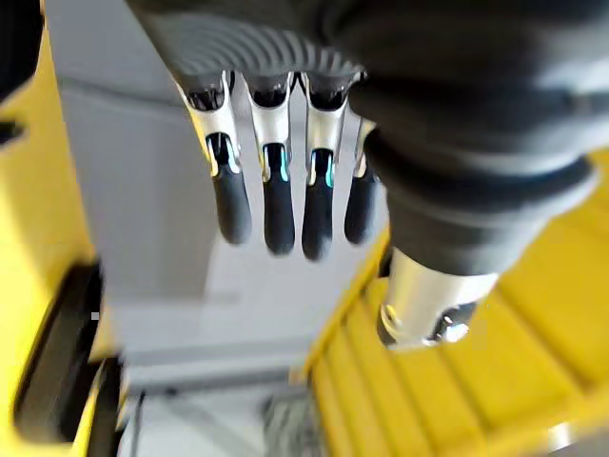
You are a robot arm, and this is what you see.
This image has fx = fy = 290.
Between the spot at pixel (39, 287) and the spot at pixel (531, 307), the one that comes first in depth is the spot at pixel (39, 287).
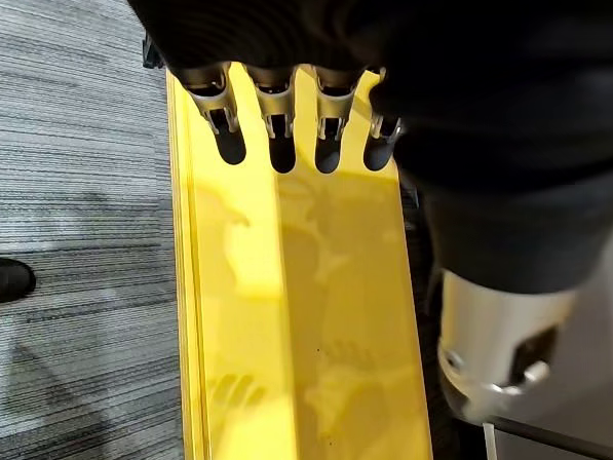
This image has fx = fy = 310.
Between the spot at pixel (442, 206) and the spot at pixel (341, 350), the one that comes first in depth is the spot at pixel (442, 206).
